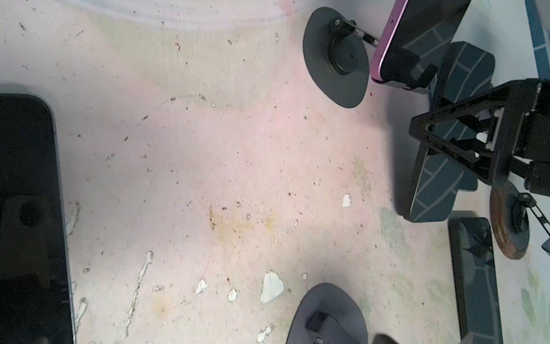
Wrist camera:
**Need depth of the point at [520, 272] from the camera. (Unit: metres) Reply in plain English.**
0.495 m from the camera.

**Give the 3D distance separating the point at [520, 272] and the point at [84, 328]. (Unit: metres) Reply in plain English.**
Approximately 0.532 m.

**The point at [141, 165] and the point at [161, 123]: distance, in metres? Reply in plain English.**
They're about 0.028 m apart.

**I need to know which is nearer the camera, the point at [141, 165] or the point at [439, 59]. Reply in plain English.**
The point at [141, 165], I think.

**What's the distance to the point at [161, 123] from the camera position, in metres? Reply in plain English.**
0.184 m or so.

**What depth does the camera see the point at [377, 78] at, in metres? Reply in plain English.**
The camera is 0.244 m from the point at [377, 78].

